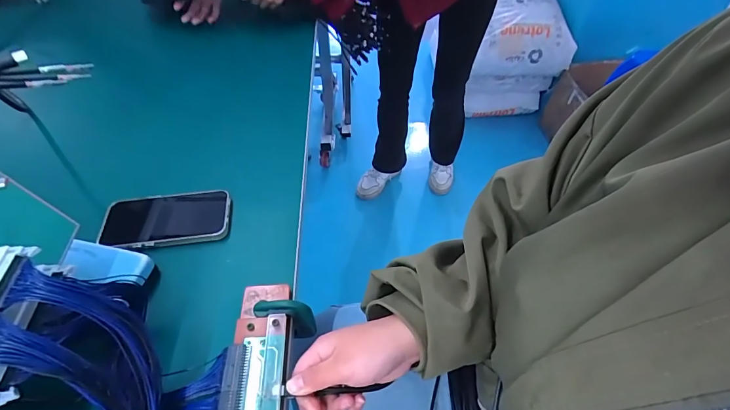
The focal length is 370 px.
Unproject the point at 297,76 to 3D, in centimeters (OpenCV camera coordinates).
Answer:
(-16.1, -30.7, 89.7)

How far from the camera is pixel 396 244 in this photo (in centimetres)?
140.0

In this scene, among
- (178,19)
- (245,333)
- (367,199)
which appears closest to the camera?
(245,333)

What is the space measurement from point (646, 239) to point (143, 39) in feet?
2.87

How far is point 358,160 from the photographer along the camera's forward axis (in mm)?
1497

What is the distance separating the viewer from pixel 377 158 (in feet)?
4.79

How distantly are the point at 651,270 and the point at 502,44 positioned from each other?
1502 millimetres

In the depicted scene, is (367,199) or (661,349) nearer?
(661,349)

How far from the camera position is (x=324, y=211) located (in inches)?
53.28

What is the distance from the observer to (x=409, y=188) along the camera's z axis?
4.907 ft

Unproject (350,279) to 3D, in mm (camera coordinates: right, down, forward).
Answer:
(-48, 258, 1287)

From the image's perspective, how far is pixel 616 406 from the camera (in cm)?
18.9

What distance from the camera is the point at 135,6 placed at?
0.75m

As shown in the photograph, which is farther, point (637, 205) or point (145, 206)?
point (145, 206)

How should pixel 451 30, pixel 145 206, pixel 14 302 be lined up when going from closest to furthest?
pixel 14 302
pixel 145 206
pixel 451 30

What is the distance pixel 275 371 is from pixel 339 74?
1.48 metres

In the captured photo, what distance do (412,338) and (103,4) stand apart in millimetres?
951

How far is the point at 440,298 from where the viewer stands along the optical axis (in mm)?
320

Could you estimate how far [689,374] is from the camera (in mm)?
169

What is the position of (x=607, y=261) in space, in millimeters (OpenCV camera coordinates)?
(140, 33, 217)

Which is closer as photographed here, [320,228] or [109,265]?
[109,265]

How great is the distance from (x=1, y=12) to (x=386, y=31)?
799mm

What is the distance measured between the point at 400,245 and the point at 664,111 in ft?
3.95
